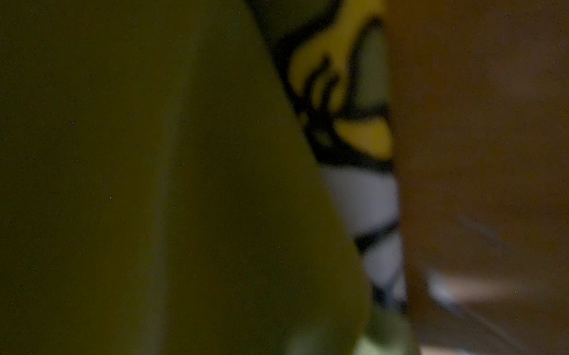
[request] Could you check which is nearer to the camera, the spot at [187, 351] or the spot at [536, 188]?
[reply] the spot at [536, 188]
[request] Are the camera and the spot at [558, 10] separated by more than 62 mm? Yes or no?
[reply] no
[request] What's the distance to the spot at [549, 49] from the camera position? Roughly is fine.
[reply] 43 mm
